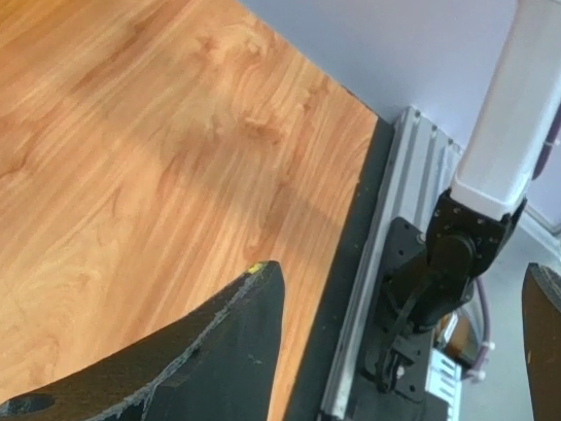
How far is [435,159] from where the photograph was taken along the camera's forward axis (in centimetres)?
82.0

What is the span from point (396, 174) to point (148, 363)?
0.68 meters

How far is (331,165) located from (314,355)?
22.2 centimetres

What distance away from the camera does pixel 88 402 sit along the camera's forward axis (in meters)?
0.08

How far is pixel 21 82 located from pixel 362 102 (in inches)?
17.17

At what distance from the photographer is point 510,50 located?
1.520 feet

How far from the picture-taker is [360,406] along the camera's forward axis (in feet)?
1.80

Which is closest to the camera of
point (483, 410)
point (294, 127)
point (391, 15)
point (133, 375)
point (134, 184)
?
point (133, 375)

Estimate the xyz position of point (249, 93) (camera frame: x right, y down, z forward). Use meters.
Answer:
(-0.028, -0.118, 0.685)

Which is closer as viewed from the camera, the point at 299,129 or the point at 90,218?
the point at 90,218

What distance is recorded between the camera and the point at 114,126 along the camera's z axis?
1.845 feet

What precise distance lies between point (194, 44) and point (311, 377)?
1.113 feet

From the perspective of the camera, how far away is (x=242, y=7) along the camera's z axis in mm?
759

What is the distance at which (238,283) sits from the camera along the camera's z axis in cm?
13.3

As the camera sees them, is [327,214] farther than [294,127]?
No

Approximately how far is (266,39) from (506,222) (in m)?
0.36

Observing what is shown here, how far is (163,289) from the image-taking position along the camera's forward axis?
508 mm

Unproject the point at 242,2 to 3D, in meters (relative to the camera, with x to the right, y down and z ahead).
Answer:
(-0.042, -0.247, 0.809)

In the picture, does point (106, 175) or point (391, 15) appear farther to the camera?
point (391, 15)

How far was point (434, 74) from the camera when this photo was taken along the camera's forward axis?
2.649 feet

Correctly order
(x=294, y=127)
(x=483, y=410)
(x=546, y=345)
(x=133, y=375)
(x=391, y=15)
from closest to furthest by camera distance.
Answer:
(x=133, y=375), (x=546, y=345), (x=483, y=410), (x=294, y=127), (x=391, y=15)

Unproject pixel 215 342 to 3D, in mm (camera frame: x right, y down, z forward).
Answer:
(-9, 19, 100)

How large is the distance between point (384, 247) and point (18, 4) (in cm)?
37.9
